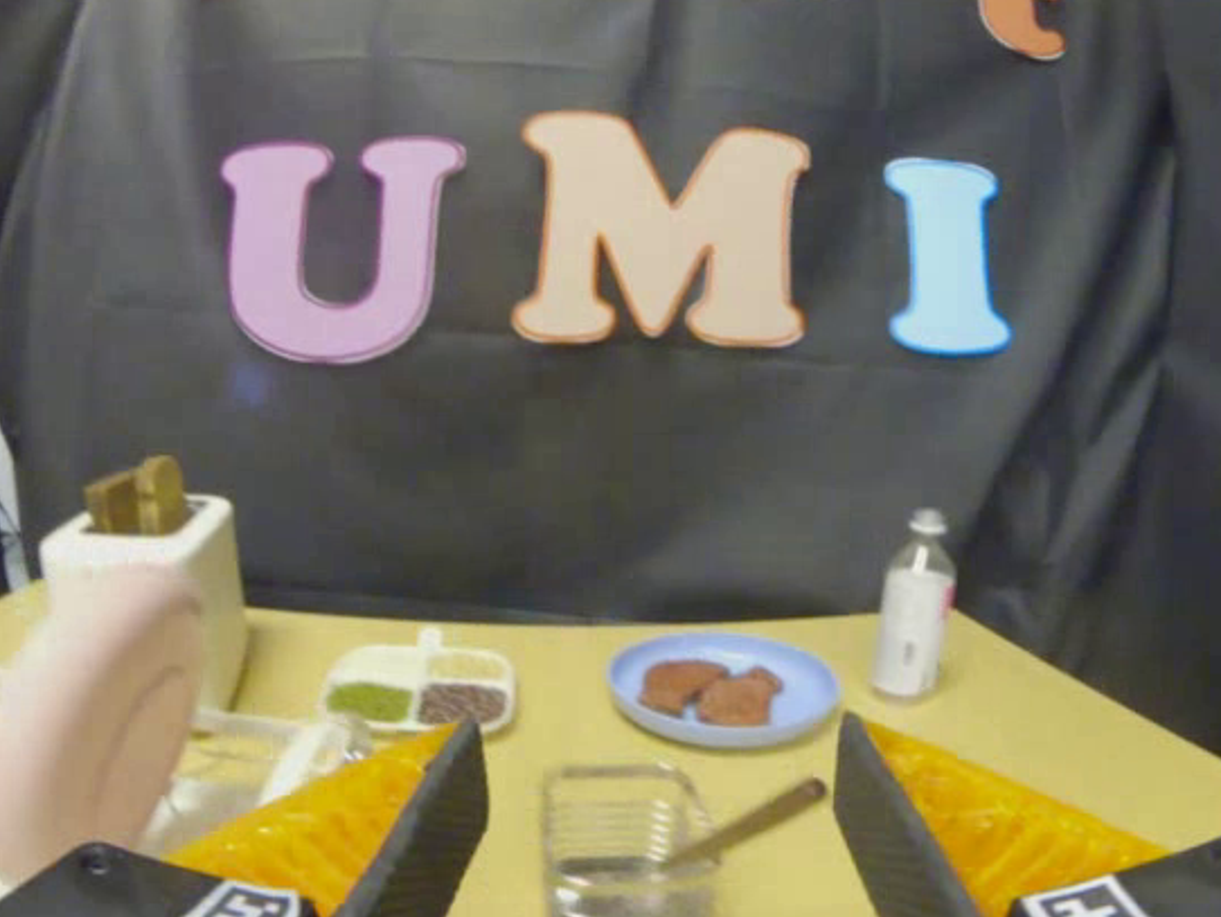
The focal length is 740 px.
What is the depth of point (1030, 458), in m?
0.988
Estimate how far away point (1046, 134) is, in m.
0.955
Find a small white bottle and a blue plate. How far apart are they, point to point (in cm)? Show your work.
Small white bottle: pixel (913, 593), depth ≈ 62.1 cm
Blue plate: pixel (805, 706), depth ≈ 58.1 cm
Offset in the image plane ≈ 14.3 cm
Depth offset = 62.1 - 58.1 = 4.0 cm
Distance = sqrt(offset in the image plane^2 + depth offset^2) = sqrt(14.3^2 + 4.0^2) = 14.8 cm
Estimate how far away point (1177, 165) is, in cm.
96.8
